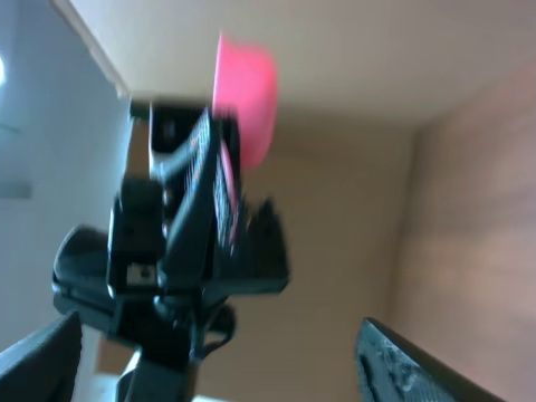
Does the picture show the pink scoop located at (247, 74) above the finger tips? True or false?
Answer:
True
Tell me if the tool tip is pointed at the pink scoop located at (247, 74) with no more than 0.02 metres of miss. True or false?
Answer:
False
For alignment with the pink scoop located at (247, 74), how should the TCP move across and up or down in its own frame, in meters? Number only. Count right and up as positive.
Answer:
(0.013, 0.054)
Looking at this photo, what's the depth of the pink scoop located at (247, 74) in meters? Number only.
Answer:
0.173
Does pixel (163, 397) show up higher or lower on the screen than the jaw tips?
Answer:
Lower
